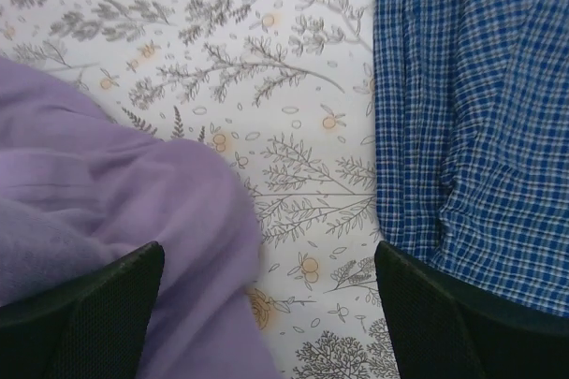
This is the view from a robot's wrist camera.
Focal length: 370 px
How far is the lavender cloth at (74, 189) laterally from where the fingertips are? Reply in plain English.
Close to 0.138 metres left.
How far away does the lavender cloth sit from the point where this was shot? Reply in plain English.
It's 0.259 metres away.
